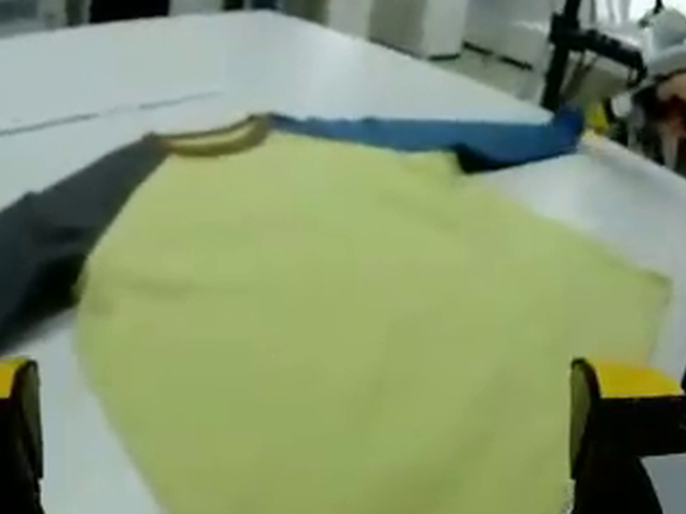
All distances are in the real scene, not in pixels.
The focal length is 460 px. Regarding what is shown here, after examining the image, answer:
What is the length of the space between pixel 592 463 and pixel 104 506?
175mm

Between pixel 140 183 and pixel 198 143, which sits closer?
pixel 140 183

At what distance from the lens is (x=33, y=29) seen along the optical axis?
162.7 centimetres

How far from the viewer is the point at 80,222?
0.937 ft

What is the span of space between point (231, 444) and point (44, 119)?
0.433m

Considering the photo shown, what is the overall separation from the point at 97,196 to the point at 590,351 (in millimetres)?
366

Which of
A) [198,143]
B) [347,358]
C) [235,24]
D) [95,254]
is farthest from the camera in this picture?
[235,24]

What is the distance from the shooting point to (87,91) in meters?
0.497

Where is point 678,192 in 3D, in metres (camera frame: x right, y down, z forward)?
(0.444, -0.059, 0.479)

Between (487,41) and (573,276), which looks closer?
(573,276)

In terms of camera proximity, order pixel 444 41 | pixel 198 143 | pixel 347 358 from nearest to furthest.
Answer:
1. pixel 347 358
2. pixel 198 143
3. pixel 444 41

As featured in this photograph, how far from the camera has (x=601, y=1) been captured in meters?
0.617

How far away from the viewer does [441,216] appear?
36.2 cm

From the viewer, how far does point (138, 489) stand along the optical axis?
6.39 inches

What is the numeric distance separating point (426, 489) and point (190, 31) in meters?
0.925

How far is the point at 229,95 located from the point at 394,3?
3.898 meters

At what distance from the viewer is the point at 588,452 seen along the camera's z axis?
0.079 meters

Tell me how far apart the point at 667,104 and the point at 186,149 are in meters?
0.525

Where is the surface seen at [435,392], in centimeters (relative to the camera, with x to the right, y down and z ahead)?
(4.8, 7.1, 22.8)

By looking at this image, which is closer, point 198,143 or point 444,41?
point 198,143

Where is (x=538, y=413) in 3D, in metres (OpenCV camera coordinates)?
(0.105, 0.088, 0.220)

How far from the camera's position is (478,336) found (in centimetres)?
26.3

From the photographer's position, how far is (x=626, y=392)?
0.084 metres
